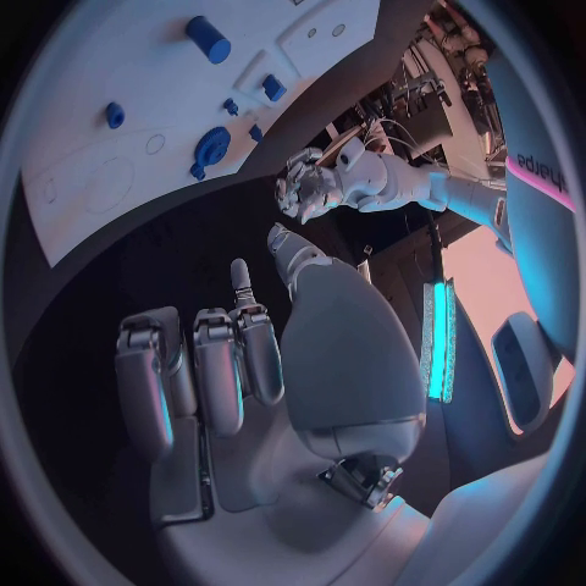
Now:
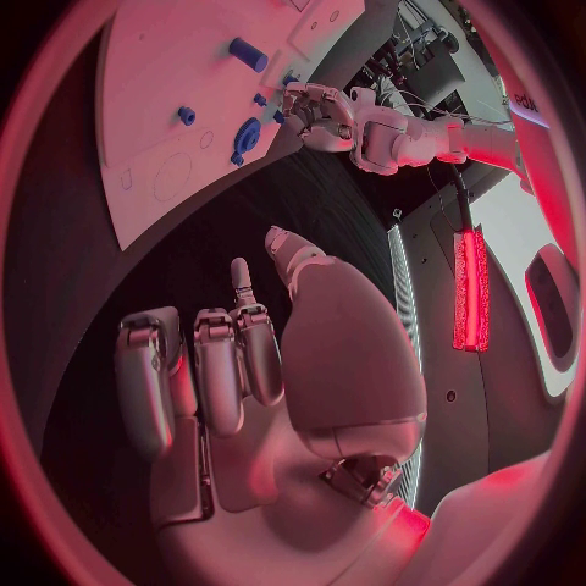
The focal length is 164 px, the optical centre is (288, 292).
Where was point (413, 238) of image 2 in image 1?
[380, 276]
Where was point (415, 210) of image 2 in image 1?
[385, 249]
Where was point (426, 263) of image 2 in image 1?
[392, 301]
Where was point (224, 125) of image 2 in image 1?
[179, 129]
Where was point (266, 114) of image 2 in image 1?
[238, 125]
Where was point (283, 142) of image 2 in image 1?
[258, 161]
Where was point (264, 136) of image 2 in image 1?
[234, 151]
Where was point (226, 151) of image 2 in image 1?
[184, 161]
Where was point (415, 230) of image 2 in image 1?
[383, 268]
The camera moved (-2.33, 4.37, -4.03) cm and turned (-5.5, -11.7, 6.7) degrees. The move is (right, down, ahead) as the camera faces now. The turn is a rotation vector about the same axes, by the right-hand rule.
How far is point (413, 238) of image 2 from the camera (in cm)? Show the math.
In image 1: (380, 276)
Lens distortion: too large to triangulate
Depth ≈ 196.0 cm
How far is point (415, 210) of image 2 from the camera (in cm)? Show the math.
In image 1: (385, 249)
Lens distortion: too large to triangulate
Depth ≈ 214.3 cm
